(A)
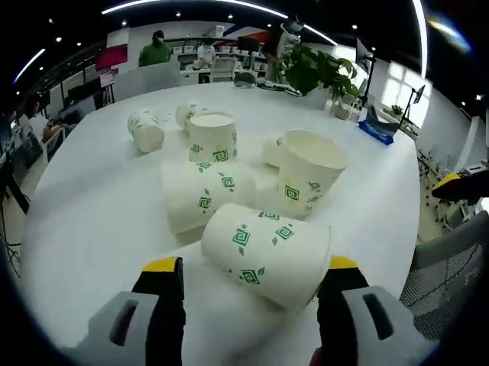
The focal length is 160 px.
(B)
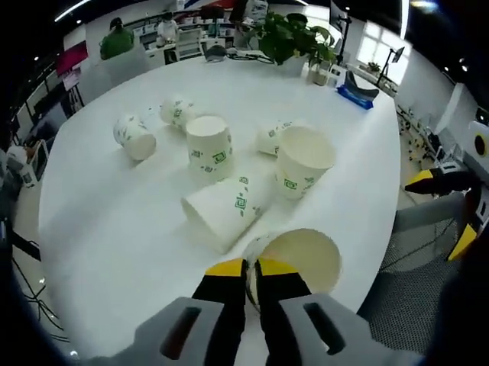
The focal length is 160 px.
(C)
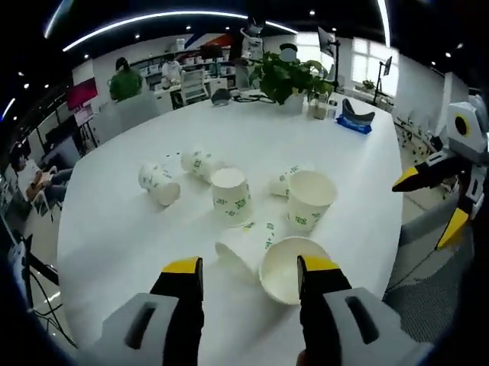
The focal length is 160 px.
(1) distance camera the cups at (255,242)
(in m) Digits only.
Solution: 0.180
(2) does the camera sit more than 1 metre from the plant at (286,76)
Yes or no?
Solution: no
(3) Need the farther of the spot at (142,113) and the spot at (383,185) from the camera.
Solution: spot at (142,113)
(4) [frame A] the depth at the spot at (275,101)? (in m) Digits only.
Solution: 0.615
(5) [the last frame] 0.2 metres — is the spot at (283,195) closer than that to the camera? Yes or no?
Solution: no
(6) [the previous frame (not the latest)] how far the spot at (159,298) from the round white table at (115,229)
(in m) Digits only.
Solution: 0.122
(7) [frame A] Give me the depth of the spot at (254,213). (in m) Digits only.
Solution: 0.116
